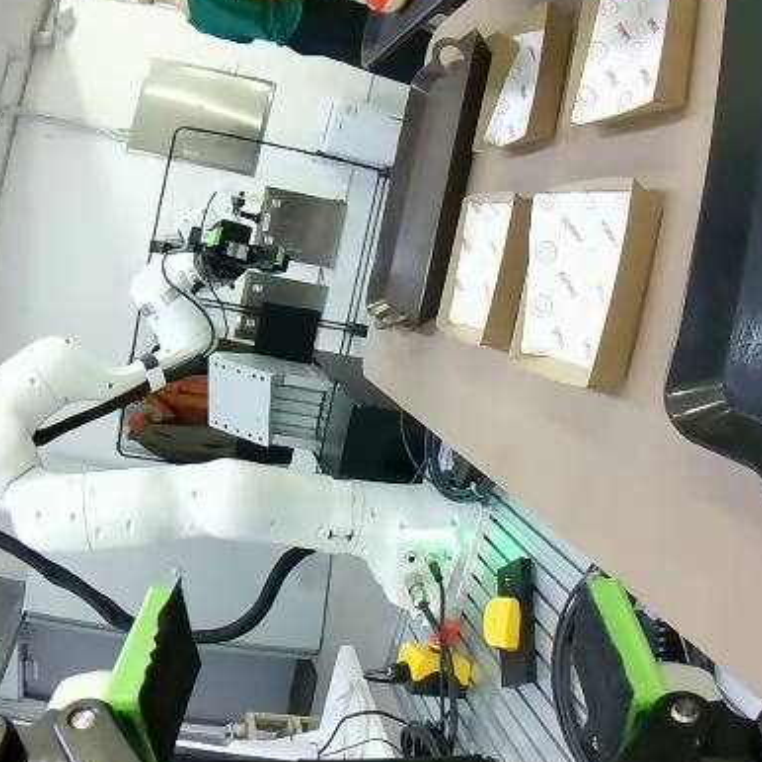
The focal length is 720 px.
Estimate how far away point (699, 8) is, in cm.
41.0
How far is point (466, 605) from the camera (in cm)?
96.1
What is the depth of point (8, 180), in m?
3.99
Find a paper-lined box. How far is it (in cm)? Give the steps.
Position in the image: (480, 297)
Edges: (471, 341), (505, 193)
Size in the image = √((505 - 471)² + (341 - 193)²) = 152 px
Physical size ≈ 14.9 cm
Depth = focal length × physical size / size in the image = 720 × 14.9 / 152 = 70.6 cm
